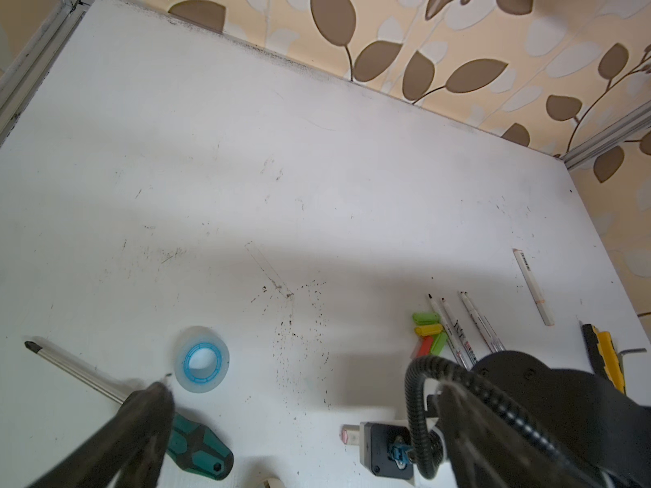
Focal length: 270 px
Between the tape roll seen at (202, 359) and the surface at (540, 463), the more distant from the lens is the tape roll seen at (202, 359).
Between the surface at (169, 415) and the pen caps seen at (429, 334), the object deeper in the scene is the pen caps seen at (429, 334).
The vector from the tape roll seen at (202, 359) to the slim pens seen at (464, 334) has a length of 36.8 centimetres.
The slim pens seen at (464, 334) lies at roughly 42.4 centimetres from the camera.
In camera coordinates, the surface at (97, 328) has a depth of 25.2 centimetres.
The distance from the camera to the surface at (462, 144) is 64.2 centimetres.
